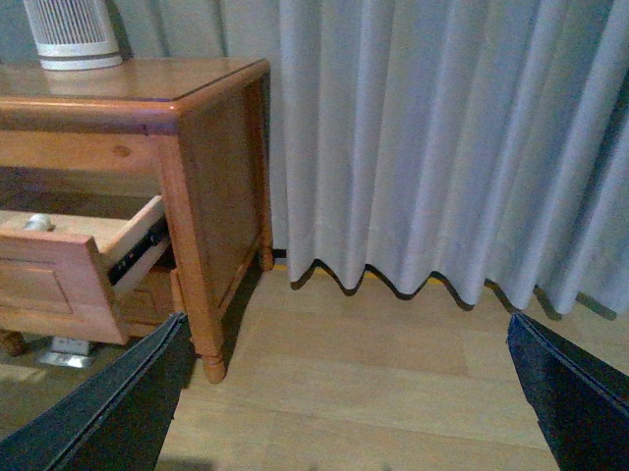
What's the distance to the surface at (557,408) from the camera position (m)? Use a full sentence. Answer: From where the picture was taken, the surface at (557,408) is about 0.083 m away.
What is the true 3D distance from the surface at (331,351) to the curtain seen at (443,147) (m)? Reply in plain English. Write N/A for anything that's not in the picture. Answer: Straight-line distance, the surface at (331,351) to the curtain seen at (443,147): 0.459 m.
